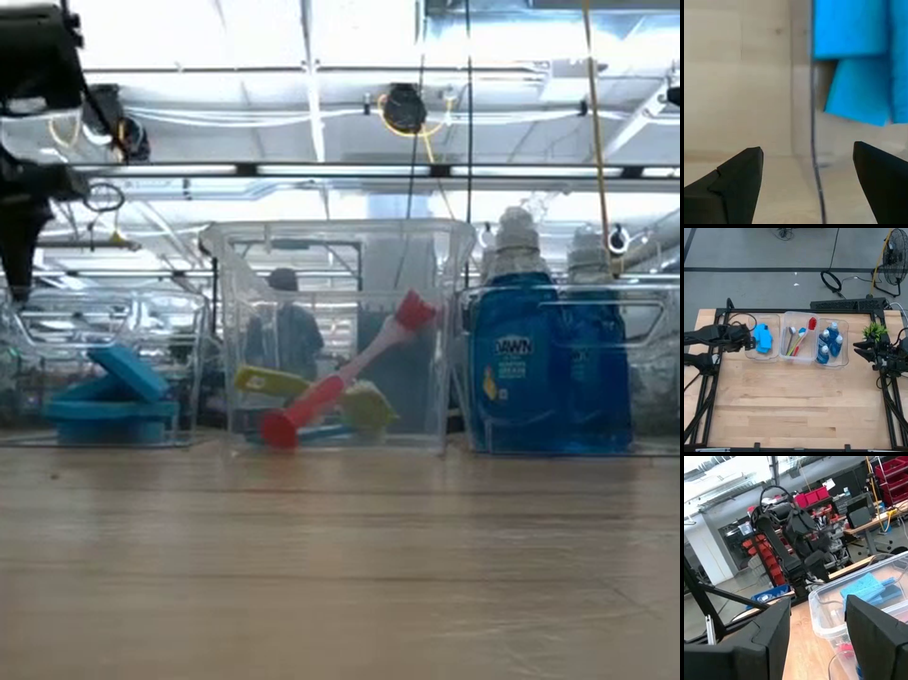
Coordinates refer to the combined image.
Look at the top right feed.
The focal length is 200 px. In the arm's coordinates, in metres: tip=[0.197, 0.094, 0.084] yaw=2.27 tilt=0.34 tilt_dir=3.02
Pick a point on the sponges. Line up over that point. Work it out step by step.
Sponges: pixel (868, 56)
Spot straight below the gripper: (775, 122)
Error right in the picture ≈ 0.068 m
Error up in the picture ≈ 0.059 m
Picture right, in the arm's axes = (cos(yaw), sin(yaw)) = (cos(2.27), sin(2.27)) = (-0.644, 0.765)
Picture up, in the arm's axes = (-sin(yaw), cos(yaw)) = (-0.765, -0.644)
Move = error right × picture right + error up × picture up = 0.068 × (-0.644, 0.765) + 0.059 × (-0.765, -0.644) = (-0.089, 0.014) m
Target = tip + move = (0.197, 0.094) + (-0.089, 0.014) = (0.108, 0.108) m
Distance to move = √((-0.089)² + 0.014²) = 0.090 m
Lined up before moving (within 0.02 m)? 0.090 ≥ 0.02, so no
